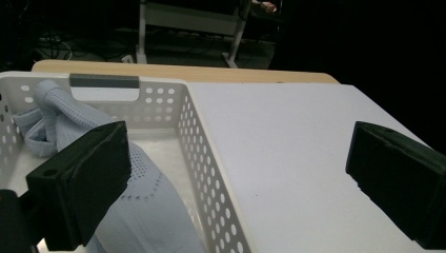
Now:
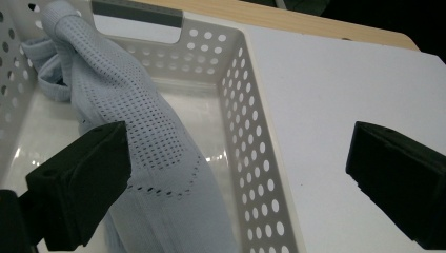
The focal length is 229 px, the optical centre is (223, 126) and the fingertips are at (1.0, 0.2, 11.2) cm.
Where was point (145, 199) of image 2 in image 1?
[119, 204]
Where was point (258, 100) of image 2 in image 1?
[201, 128]
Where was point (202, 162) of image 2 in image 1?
[163, 177]
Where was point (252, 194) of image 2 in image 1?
[209, 200]
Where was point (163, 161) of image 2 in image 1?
[132, 176]
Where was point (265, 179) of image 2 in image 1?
[214, 182]
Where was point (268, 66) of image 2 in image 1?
[217, 110]
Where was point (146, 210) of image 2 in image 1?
[120, 211]
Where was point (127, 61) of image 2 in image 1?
[100, 115]
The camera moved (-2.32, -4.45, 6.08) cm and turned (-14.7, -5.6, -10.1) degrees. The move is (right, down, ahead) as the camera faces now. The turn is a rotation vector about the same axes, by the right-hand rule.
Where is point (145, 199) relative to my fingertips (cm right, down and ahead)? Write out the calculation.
Match in image 1: (119, 204)
Lens distortion: small
With the camera's turn undone = (119, 204) rotated by (14.7, 5.6, 10.1) degrees = (143, 125)
Disparity in y = 125 - 199 = -74 px
Pixels from centre = 125 - 126 = -1 px
Depth = (focal length · move down - pixels from centre · move ahead) / disparity = (229 · (-4.45) - (-1) · 6.08) / (-74) = (-1019.05 - (-6.08)) / (-74) = -1012.97 / (-74) = 13.7 cm
Right of the camera = (x - centre x) · depth / focal length = (145 - 223) · 13.7 / 229 = -4.7 cm
Down from the camera = (y - centre y) · depth / focal length = (199 - 126) · 13.7 / 229 = 4.4 cm
Offset = (right, down, depth) - fingertips = (-4.7, 4.4, 13.7) - (1.0, 0.2, 11.2) = (-5.7, 4.2, 2.5) cm
If I closed now, would that point be between the fingertips? no
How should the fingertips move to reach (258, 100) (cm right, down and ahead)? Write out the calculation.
Match in image 1: (201, 128)
Lens distortion: small
With the camera's turn undone = (201, 128) rotated by (14.7, 5.6, 10.1) degrees = (228, 66)
Disparity in y = 66 - 100 = -34 px
Pixels from centre = 66 - 126 = -60 px
Depth = (focal length · move down - pixels from centre · move ahead) / disparity = (229 · (-4.45) - (-60) · 6.08) / (-34) = (-1019.05 - (-364.8)) / (-34) = -654.25 / (-34) = 19.2 cm
Right of the camera = (x - centre x) · depth / focal length = (258 - 223) · 19.2 / 229 = 2.9 cm
Down from the camera = (y - centre y) · depth / focal length = (100 - 126) · 19.2 / 229 = -2.2 cm
Offset = (right, down, depth) - fingertips = (2.9, -2.2, 19.2) - (1.0, 0.2, 11.2) = (1.9, -2.4, 8.0) cm
If I closed now, would that point be between the fingertips? no
